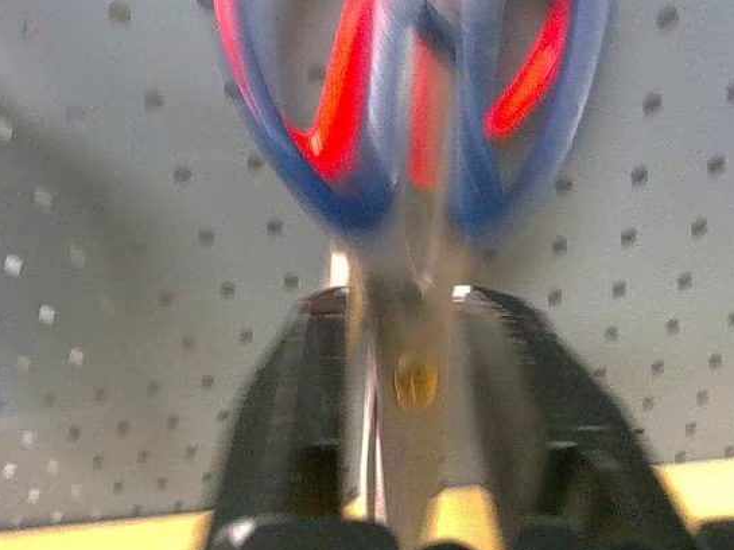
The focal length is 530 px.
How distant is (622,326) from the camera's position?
20.5 centimetres

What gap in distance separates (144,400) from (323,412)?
0.192m

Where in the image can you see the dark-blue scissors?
(323, 210)

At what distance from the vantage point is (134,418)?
24.1cm

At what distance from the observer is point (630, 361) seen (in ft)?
0.712

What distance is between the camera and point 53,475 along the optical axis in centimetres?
27.1

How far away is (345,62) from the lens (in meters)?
0.123

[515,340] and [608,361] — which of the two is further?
[608,361]

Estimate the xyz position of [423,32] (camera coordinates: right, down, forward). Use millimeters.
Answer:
(12, -53, 114)

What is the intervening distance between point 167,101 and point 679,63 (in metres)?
0.144

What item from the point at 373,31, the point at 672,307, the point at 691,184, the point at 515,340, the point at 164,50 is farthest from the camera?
the point at 672,307

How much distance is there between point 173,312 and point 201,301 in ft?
0.043

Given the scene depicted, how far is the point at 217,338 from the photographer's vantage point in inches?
8.18

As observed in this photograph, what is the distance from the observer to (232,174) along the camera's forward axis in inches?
6.45

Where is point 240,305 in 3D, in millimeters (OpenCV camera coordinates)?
(-47, 11, 197)

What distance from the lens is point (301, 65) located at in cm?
14.1

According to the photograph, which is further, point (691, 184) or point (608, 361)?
point (608, 361)

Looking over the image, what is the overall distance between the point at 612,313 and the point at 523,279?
0.134 feet
